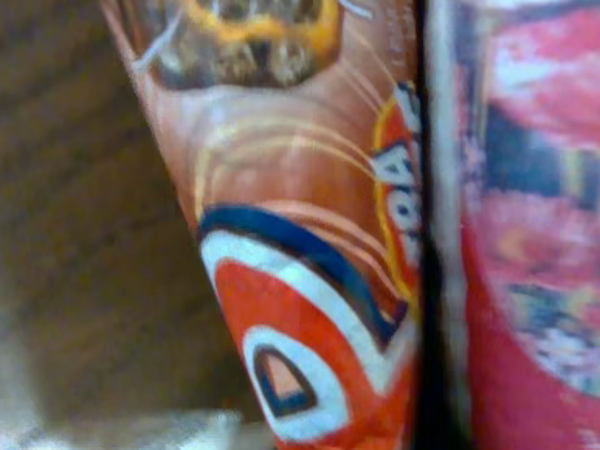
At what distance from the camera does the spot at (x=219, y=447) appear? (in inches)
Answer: 3.9 in.
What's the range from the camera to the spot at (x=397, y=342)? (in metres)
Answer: 0.062 m.
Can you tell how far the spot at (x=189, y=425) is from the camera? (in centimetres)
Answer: 9.7 cm.
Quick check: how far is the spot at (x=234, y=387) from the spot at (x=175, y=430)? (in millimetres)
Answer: 13 mm.
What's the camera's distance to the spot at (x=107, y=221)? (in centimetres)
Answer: 8.5 cm.
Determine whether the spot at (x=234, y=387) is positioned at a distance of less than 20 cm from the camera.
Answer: Yes.
